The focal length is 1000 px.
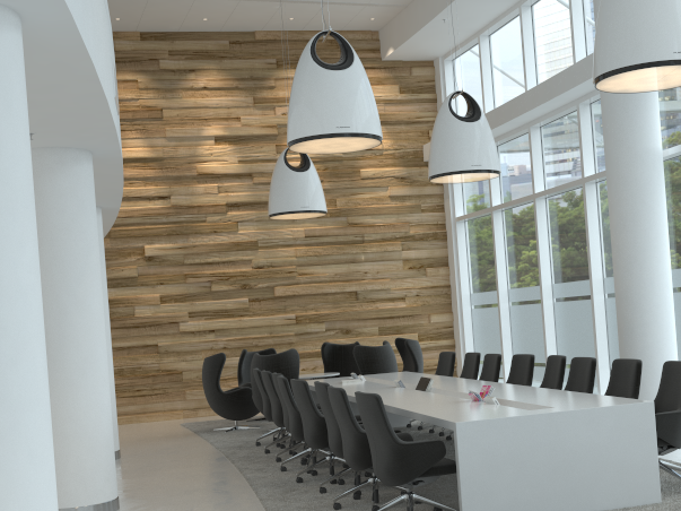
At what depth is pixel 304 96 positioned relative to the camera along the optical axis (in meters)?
9.03

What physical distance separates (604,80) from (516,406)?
8.42 ft

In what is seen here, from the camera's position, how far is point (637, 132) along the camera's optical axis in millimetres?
11223

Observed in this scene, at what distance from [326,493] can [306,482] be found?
2.40 ft

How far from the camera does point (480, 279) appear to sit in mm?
17711

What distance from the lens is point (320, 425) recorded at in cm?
907

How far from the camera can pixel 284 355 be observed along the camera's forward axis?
1354 cm

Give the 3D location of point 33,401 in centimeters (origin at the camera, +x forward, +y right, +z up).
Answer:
(486, -146, -70)

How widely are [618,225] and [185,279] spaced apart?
8.61m

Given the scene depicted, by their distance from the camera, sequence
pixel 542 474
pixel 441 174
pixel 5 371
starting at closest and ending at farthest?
pixel 5 371
pixel 542 474
pixel 441 174

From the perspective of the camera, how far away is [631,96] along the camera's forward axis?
11.2 m

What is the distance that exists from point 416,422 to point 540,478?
694 centimetres

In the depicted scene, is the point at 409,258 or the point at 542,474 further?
the point at 409,258

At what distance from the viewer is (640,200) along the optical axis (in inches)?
440

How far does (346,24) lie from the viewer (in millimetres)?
18046

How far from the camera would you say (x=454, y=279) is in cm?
1823

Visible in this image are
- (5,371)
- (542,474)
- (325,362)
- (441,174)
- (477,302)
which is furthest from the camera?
(477,302)

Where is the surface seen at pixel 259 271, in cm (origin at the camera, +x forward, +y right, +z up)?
(1780, -142, -30)

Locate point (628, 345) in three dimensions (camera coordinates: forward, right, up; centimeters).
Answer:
(1122, 329, -102)

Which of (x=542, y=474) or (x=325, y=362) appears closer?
(x=542, y=474)

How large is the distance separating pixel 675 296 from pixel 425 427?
358cm

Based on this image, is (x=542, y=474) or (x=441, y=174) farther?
(x=441, y=174)

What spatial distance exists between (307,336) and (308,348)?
0.22 meters
